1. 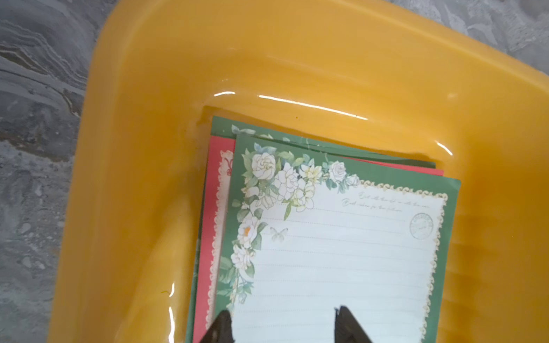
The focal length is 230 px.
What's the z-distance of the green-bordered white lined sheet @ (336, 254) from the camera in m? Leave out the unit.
0.154
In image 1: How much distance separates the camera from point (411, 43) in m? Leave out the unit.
0.109
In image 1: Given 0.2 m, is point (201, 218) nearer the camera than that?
Yes.
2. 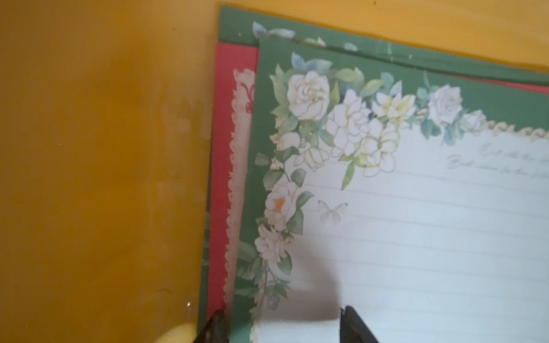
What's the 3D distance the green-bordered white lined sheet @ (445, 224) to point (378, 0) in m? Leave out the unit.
0.080
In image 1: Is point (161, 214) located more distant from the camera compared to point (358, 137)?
No.
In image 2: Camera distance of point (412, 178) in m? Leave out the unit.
0.086
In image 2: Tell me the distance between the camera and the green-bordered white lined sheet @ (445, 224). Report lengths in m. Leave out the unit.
0.089
